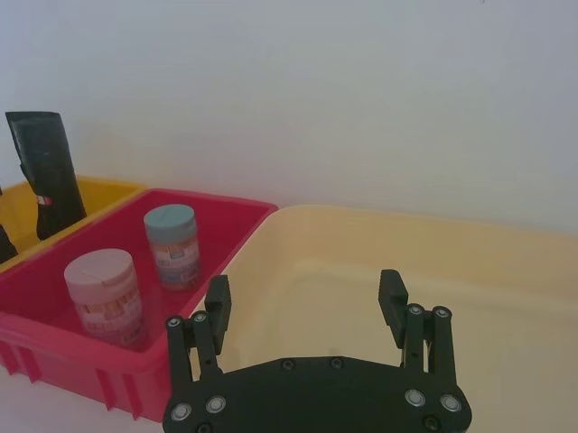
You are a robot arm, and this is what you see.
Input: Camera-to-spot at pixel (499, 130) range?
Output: 330mm.
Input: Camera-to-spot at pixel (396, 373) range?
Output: 111mm.
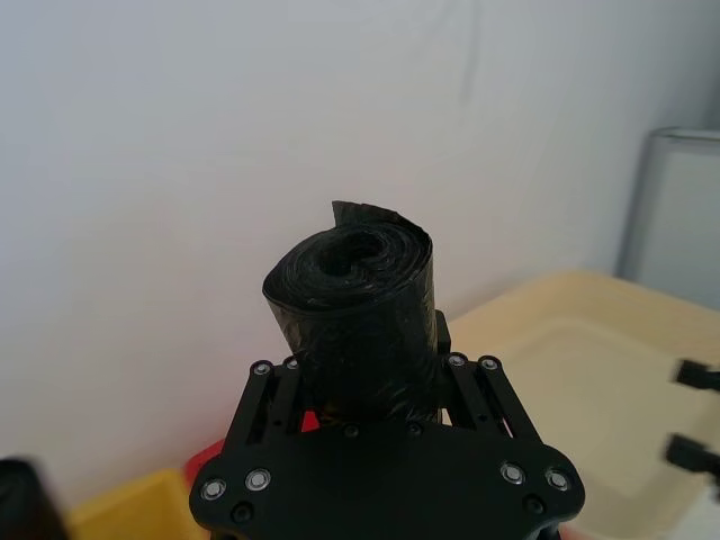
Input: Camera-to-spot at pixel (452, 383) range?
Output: 150mm.
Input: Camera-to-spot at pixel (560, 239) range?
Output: 643mm.
